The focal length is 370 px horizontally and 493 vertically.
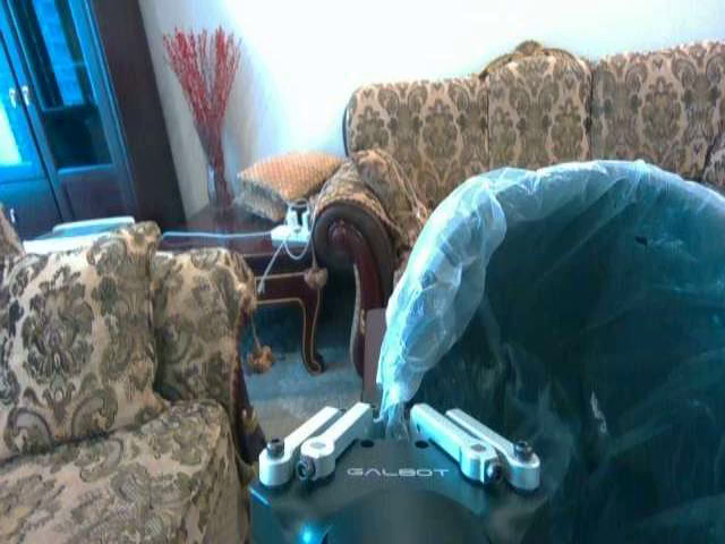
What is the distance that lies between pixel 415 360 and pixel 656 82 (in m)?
2.301

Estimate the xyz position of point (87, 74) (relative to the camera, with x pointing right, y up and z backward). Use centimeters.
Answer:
(-141.2, 75.9, -184.9)

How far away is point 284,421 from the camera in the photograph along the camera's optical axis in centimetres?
156.9

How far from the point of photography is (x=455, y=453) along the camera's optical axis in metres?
0.135

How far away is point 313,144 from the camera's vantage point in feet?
7.488

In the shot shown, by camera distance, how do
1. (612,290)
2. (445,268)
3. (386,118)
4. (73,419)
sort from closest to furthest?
(445,268)
(612,290)
(73,419)
(386,118)

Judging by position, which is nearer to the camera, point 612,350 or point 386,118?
point 612,350

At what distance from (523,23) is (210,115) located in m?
1.830

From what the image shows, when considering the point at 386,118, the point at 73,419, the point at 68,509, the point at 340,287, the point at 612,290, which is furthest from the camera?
the point at 386,118

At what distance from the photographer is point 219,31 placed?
2.112 metres

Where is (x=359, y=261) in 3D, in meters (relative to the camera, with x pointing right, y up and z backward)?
(-0.030, 0.042, -1.505)

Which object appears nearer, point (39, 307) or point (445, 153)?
point (39, 307)

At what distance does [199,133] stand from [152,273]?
1308 millimetres

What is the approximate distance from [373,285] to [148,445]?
903mm

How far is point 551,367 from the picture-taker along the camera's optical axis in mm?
275

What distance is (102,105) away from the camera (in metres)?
1.879

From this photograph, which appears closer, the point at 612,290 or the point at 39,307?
the point at 612,290

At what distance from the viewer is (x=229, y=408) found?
3.340 ft

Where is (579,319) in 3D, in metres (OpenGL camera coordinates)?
(0.153, -0.024, -0.264)

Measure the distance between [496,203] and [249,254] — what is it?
154.0cm

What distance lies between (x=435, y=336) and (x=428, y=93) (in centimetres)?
192.7

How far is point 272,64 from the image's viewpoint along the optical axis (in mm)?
2173

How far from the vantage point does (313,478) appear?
13.1 cm
